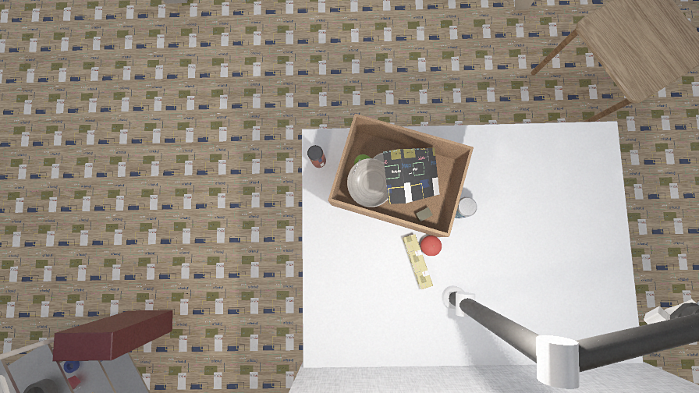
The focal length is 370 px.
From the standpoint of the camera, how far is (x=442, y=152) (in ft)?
4.368

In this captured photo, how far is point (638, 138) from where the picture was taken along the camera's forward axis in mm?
2027

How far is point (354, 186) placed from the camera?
1290 mm

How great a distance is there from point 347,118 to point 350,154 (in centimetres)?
74.7

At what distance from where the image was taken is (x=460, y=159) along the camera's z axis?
1.307 metres

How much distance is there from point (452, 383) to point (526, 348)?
54.3 centimetres

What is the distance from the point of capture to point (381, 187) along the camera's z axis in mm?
1272

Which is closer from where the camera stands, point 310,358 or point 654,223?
point 310,358

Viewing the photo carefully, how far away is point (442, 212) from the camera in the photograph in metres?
1.345

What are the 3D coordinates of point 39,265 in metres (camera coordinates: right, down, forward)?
(-1.668, 0.371, 2.017)

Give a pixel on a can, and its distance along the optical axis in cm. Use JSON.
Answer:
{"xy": [317, 156], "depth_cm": 125.1}

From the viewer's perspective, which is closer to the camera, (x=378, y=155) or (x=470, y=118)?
(x=378, y=155)

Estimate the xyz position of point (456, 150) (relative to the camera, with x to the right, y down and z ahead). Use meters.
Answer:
(0.362, -0.154, 1.267)

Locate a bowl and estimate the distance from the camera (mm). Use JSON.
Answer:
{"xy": [368, 182], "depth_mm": 1287}

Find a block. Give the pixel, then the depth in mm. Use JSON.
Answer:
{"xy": [424, 214], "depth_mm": 1316}

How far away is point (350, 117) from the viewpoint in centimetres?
207.6

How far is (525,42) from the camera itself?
2.105 m

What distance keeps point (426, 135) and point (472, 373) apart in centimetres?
78.6

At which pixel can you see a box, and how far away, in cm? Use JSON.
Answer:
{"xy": [417, 261], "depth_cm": 129.8}

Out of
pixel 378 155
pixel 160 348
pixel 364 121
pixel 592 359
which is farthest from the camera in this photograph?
pixel 160 348

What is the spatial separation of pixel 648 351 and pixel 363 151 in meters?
0.971
